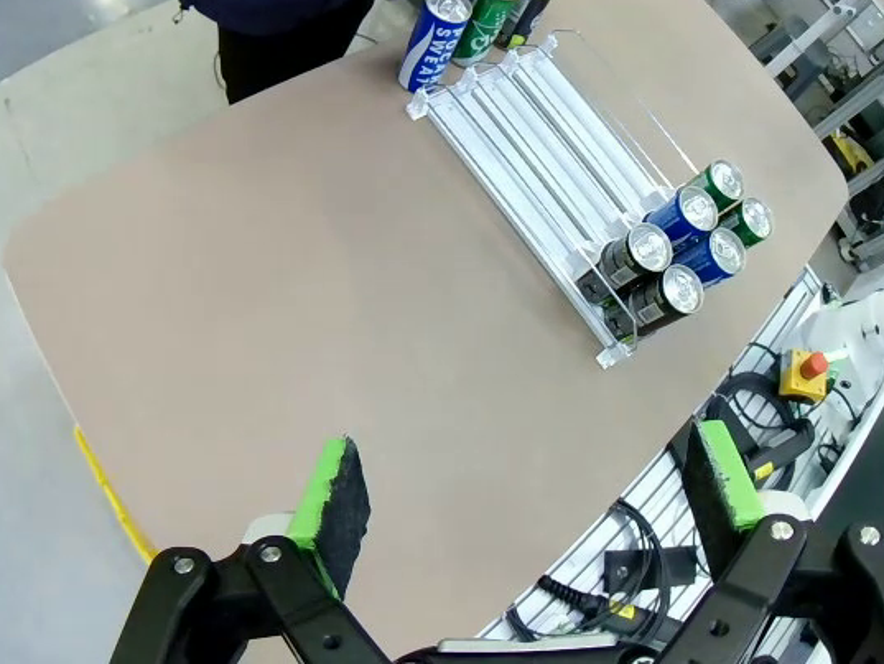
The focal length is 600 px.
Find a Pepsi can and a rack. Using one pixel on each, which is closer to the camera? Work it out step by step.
Pepsi can: at (687, 218), depth: about 58.4 cm
Rack: at (537, 121), depth: about 73.8 cm
Depths: 58.4 < 73.8
Closer to the camera: Pepsi can
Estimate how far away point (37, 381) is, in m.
1.16
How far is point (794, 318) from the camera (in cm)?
100.4
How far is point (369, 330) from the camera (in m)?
0.58
